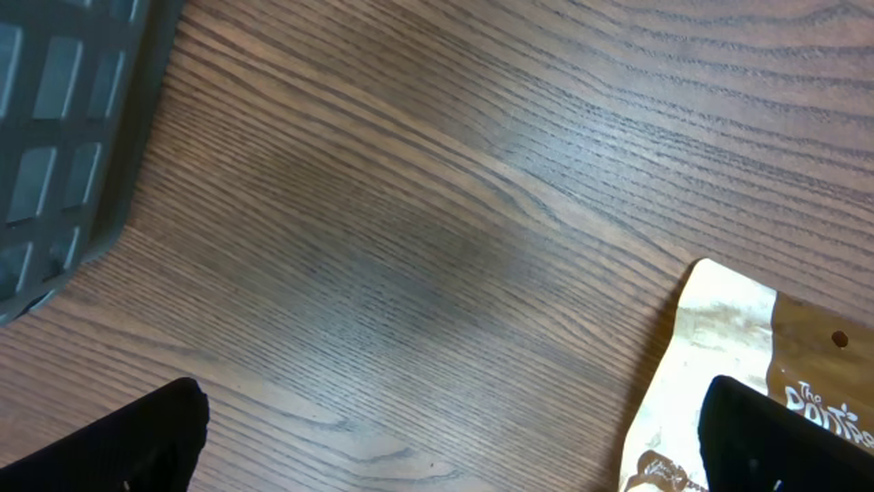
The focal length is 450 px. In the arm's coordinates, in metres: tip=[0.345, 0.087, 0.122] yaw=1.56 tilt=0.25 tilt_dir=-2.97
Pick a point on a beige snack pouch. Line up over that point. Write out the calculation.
Beige snack pouch: pixel (757, 336)
Going straight down, the gripper lands at: (450, 260)
Error right in the picture ≈ 0.156 m
Error up in the picture ≈ -0.036 m
Picture right, in the arm's axes = (cos(yaw), sin(yaw)) = (cos(1.56), sin(1.56)) = (0.011, 1.000)
Picture up, in the arm's axes = (-sin(yaw), cos(yaw)) = (-1.000, 0.011)
Move = error right × picture right + error up × picture up = 0.156 × (0.011, 1.000) + (-0.036) × (-1.000, 0.011) = (0.038, 0.156) m
Target = tip + move = (0.345, 0.087) + (0.038, 0.156) = (0.383, 0.243) m
Distance to move = √(0.038² + 0.156²) = 0.161 m
Lined up already (within 0.02 m)? 0.161 ≥ 0.02, so no
